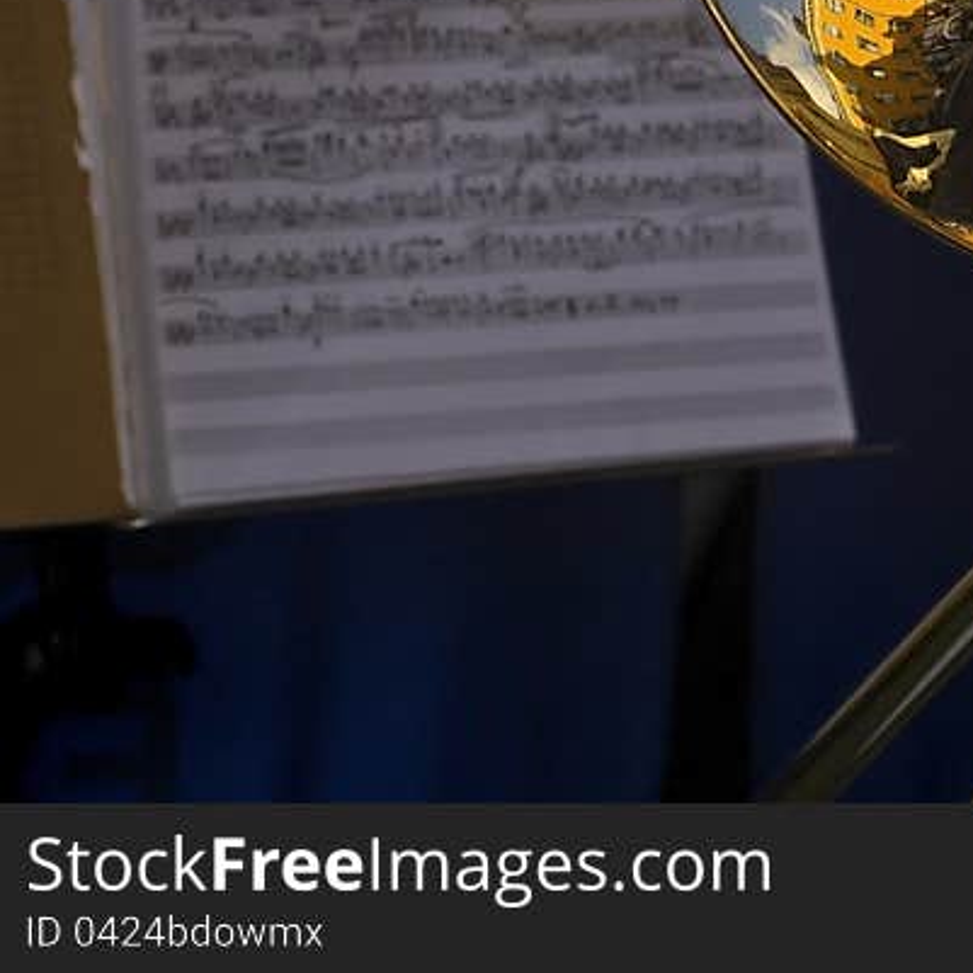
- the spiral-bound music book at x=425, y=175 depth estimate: 157.0 cm
